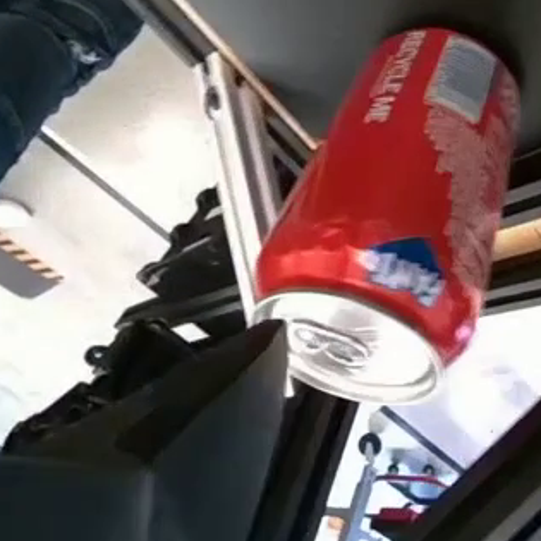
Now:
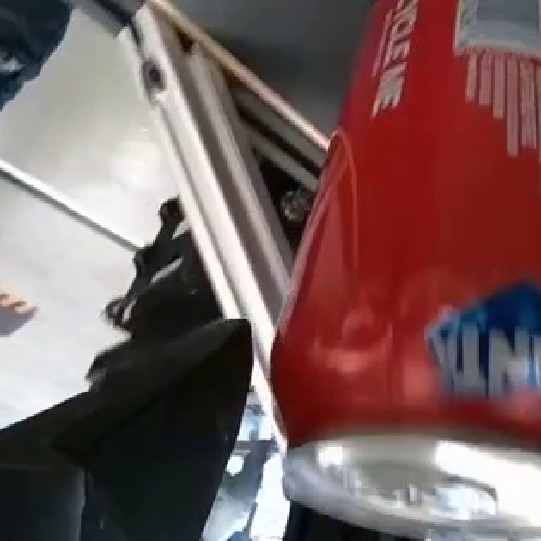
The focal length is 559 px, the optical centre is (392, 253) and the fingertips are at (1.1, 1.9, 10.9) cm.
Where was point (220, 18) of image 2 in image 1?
[266, 62]
